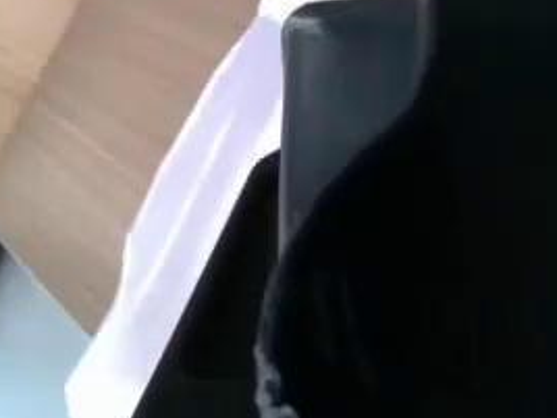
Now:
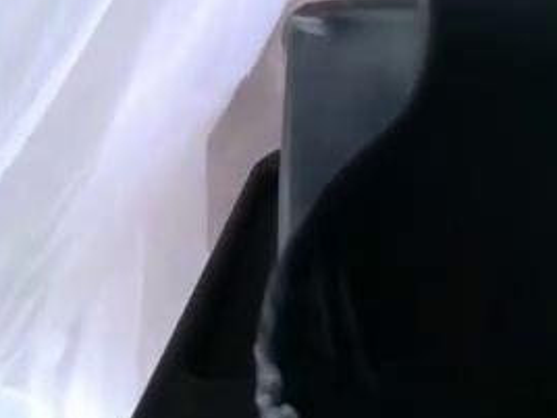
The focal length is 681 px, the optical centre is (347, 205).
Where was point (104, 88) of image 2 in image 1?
[169, 261]
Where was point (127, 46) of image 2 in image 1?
[178, 241]
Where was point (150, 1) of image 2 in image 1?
[188, 219]
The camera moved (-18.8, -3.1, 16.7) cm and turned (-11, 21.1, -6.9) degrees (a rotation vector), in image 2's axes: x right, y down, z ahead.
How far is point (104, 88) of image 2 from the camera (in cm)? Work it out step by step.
Match in image 1: (169, 261)
Lens distortion: small
Without the rotation = (169, 261) rotated by (11, -21.1, 6.9) degrees = (-144, 83)
Disparity in x = -144 - 104 = -248 px
Pixels from centre = -144 - 347 = -491 px
Depth = (focal length * move right - pixels from centre * move ahead) / disparity = (681 * (-18.8) - (-491) * 16.7) / (-248) = (-12802.8 - (-8199.7)) / (-248) = -4603.1 / (-248) = 18.6 cm
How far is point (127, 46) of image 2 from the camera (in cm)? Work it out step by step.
Match in image 1: (178, 241)
Lens distortion: small
Without the rotation = (178, 241) rotated by (11, -21.1, 6.9) degrees = (-130, 60)
Disparity in x = -130 - 127 = -257 px
Pixels from centre = -130 - 347 = -477 px
Depth = (focal length * move right - pixels from centre * move ahead) / disparity = (681 * (-18.8) - (-477) * 16.7) / (-257) = (-12802.8 - (-7965.9)) / (-257) = -4836.9 / (-257) = 18.8 cm
